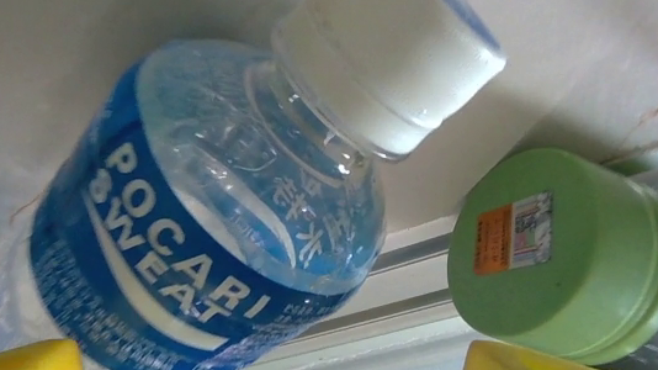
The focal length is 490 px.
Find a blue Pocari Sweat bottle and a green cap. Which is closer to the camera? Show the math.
Blue Pocari Sweat bottle: pixel (208, 253), depth ~ 7.0 cm
Green cap: pixel (560, 253), depth ~ 10.5 cm
Depths: 7.0 < 10.5
Closer to the camera: blue Pocari Sweat bottle
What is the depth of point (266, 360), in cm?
21.5
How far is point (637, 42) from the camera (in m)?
0.108
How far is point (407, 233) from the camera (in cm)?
15.5
